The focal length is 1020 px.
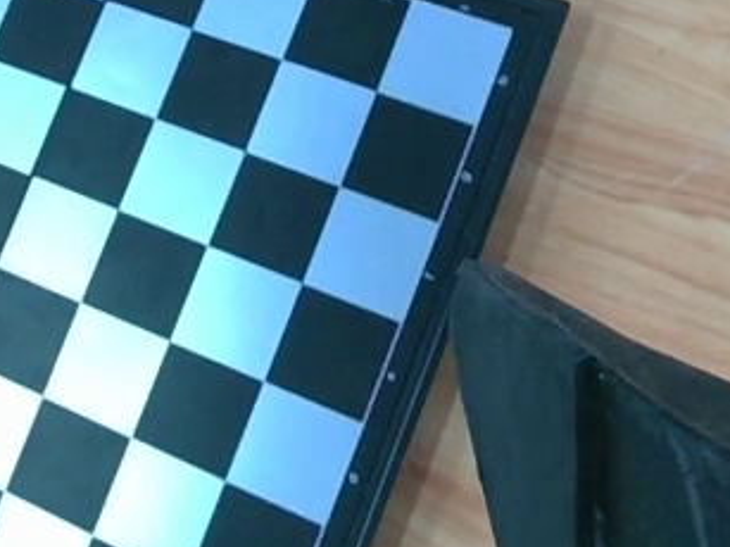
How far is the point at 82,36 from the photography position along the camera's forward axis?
363 mm

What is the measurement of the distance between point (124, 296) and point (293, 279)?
60 mm

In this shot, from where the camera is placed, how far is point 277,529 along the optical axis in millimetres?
348

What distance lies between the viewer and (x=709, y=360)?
1.198 feet

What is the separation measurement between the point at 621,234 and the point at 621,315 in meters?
0.027

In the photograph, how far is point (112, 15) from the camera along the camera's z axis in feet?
1.192

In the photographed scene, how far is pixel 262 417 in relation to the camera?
1.151 feet

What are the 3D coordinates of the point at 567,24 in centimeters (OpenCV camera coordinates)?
(7.1, -9.0, 37.5)

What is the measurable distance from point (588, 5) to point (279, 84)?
0.375 feet

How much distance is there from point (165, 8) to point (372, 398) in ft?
0.514

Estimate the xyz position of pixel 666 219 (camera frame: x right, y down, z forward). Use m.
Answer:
(0.100, -0.020, 0.369)

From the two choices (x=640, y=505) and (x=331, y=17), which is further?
(x=331, y=17)

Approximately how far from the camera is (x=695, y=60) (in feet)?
1.219

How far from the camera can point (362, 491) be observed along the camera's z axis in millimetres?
348

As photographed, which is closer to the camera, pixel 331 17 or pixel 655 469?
pixel 655 469

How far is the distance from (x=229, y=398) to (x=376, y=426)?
50mm

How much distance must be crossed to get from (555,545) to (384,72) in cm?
26.1

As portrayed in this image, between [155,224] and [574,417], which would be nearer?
[574,417]

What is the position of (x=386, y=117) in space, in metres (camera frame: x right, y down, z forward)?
(0.006, -0.054, 0.356)

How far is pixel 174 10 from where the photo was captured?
36.2 centimetres

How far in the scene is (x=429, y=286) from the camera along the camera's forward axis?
35.1 cm
